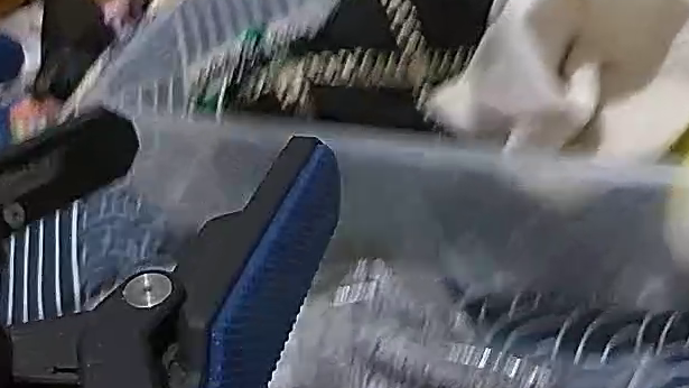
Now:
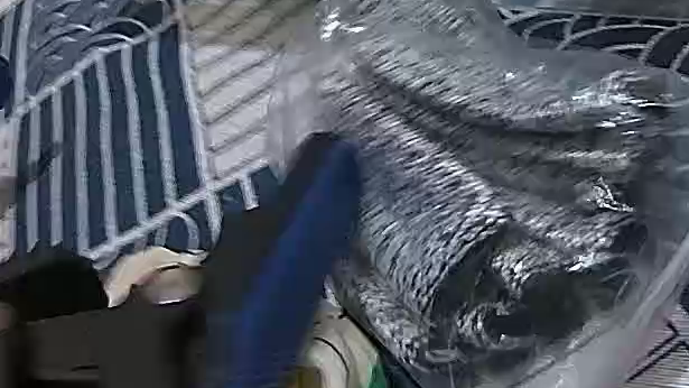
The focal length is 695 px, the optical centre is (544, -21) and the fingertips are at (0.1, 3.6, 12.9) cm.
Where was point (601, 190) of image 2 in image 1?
out of view
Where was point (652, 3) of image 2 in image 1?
[573, 284]
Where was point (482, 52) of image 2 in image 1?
[444, 339]
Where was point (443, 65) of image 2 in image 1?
[417, 350]
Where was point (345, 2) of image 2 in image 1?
[345, 294]
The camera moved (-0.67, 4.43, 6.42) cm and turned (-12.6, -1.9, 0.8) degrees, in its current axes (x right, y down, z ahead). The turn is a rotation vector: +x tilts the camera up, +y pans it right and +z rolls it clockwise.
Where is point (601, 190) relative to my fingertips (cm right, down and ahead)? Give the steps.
Same point in image 1: out of view, so can't triangulate
Estimated depth ≈ 9.4 cm
Right of the camera = (x - centre x) · depth / focal length = (601 - 544) · 9.4 / 695 = 0.8 cm
Down from the camera = (y - centre y) · depth / focal length = (190 - (-21)) · 9.4 / 695 = 2.9 cm
From the fingertips = (right, down, depth) - fingertips = (0.8, 2.9, 9.4) - (0.1, 3.6, 12.9) = (0.7, -0.7, -3.5) cm
If I closed now, would that point be between the fingertips? maybe
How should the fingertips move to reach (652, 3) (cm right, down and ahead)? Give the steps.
Same point in image 1: (573, 284)
Lens distortion: too large to triangulate
Estimated depth ≈ 14.7 cm
Right of the camera = (x - centre x) · depth / focal length = (652 - 544) · 14.7 / 695 = 2.3 cm
Down from the camera = (y - centre y) · depth / focal length = (3 - (-21)) · 14.7 / 695 = 0.5 cm
From the fingertips = (right, down, depth) - fingertips = (2.3, 0.5, 14.7) - (0.1, 3.6, 12.9) = (2.2, -3.1, 1.8) cm
If I closed now, would that point be between the fingertips? no
